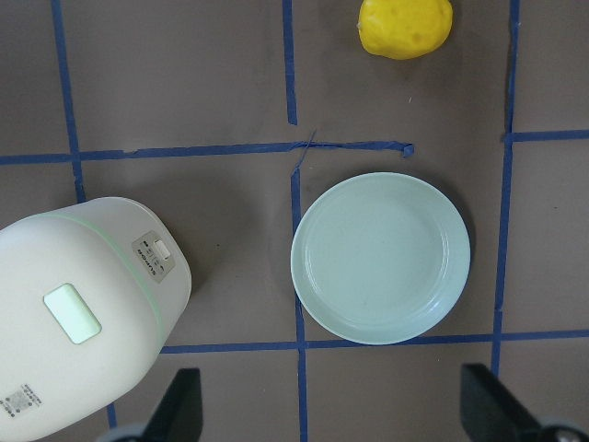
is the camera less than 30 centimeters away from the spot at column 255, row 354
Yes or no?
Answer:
no
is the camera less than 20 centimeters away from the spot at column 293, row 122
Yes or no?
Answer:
no
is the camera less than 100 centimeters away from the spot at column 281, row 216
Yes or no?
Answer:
yes
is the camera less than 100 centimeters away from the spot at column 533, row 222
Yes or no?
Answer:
yes
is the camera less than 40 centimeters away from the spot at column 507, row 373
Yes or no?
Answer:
no
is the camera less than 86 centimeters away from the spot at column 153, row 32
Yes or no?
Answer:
yes
